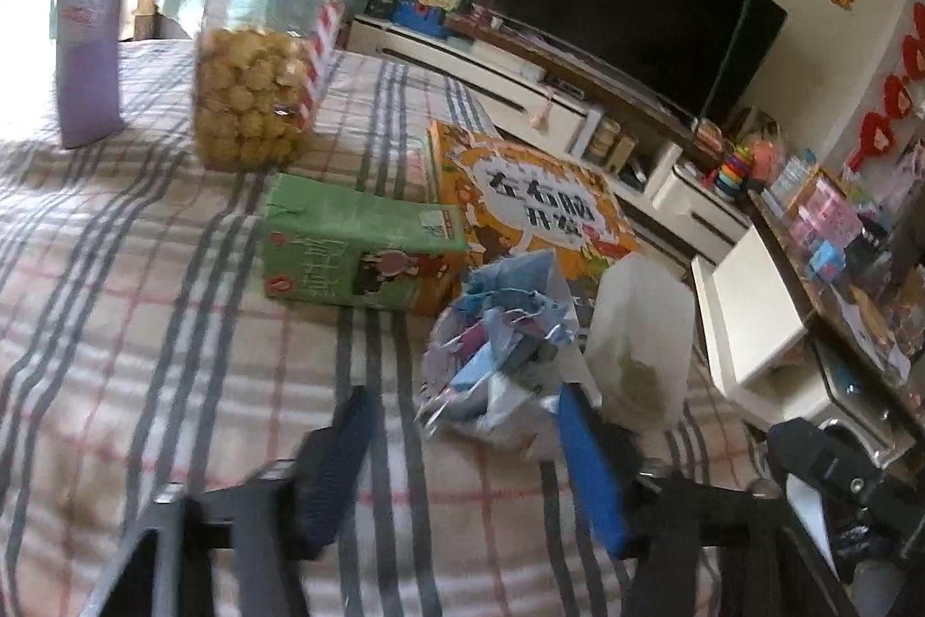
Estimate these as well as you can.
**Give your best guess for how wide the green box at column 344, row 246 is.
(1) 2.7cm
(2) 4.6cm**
2

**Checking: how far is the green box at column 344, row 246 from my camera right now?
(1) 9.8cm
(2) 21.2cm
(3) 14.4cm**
3

